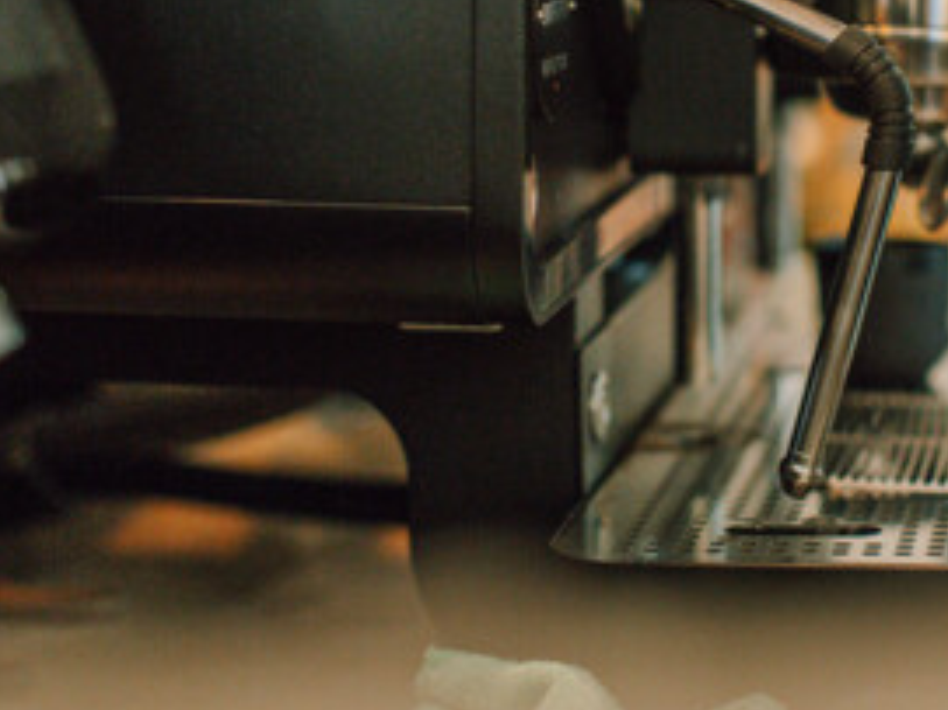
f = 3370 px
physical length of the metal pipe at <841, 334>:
10.0 cm
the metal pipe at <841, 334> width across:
1.1 cm
